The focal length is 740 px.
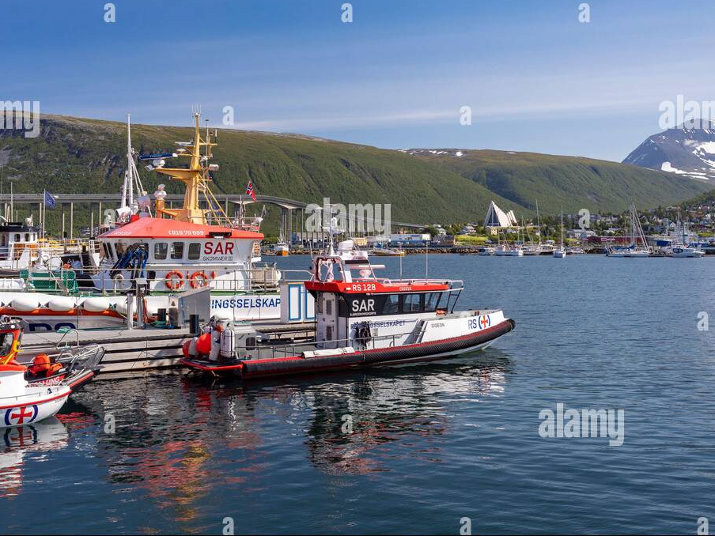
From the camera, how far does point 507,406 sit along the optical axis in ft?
86.8

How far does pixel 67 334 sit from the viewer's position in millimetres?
31036

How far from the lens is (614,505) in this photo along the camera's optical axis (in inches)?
645

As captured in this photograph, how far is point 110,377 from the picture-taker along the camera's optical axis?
29.8 meters

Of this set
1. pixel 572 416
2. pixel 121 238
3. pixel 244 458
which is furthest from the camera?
pixel 121 238

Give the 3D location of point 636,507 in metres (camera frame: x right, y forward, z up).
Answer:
(6.05, 16.31, -5.20)

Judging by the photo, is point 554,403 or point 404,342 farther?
point 404,342

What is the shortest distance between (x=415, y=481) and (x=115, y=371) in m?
16.3

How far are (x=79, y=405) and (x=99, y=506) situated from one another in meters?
10.1

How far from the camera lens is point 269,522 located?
15505 millimetres

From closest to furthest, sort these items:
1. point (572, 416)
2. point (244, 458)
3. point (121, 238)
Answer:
point (244, 458) → point (572, 416) → point (121, 238)

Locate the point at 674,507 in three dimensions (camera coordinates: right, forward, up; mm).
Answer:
(6871, 16303, -5207)

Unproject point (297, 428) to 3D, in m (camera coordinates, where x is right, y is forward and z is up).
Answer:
(-1.87, 23.25, -5.02)

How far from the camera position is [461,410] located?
25.8 meters

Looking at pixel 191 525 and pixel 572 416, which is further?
pixel 572 416

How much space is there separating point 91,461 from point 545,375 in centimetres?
2006

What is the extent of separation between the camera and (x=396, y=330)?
108 feet

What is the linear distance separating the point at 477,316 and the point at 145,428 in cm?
1755

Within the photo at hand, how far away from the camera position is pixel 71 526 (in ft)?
50.1

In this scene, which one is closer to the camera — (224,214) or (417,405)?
(417,405)

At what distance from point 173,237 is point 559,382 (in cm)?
1994

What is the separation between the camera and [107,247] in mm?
38634
